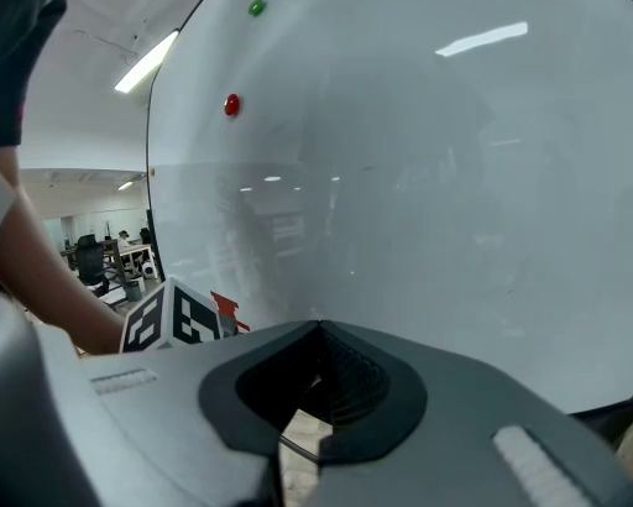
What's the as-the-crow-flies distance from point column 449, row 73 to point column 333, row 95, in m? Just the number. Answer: 0.095
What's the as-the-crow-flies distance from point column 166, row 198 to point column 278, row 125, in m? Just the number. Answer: 0.482
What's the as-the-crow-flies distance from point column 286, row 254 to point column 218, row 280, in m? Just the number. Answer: 0.203
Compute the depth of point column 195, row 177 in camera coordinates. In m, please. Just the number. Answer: 0.297
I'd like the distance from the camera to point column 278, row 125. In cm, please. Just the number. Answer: 16.6
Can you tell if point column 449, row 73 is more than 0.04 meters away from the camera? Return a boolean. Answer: true
